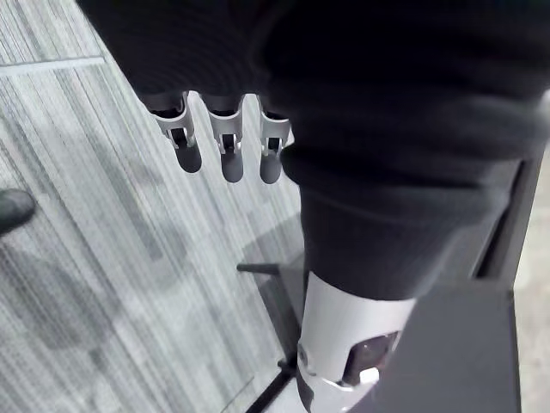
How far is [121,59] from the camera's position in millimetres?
70

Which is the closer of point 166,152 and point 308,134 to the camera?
point 308,134

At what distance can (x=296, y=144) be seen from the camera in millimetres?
66

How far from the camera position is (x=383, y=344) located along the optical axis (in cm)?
7.4

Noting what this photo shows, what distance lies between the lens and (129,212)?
608mm

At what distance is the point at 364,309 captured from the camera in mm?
68

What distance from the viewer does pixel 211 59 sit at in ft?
0.208

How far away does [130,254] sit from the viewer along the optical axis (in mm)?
609

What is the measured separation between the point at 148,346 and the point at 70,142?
49.2cm

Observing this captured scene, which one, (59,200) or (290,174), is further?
(59,200)

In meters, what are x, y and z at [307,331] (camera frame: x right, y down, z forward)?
(0.008, 0.038, 0.084)

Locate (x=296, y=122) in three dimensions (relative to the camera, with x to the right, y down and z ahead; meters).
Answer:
(0.004, -0.022, 0.063)

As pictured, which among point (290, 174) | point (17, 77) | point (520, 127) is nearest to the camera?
point (520, 127)

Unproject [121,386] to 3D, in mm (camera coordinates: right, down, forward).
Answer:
(-365, 393, 589)

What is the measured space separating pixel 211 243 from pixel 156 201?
186 millimetres

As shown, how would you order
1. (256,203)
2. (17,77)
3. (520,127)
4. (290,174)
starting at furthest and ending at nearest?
(256,203), (17,77), (290,174), (520,127)

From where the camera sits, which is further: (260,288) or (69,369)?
(260,288)

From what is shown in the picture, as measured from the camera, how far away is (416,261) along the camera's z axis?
6.2cm

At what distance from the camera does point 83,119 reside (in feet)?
1.832

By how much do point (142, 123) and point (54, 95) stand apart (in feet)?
0.538

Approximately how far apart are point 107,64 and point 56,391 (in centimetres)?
70.4

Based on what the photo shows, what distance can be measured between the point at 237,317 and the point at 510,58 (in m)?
0.842
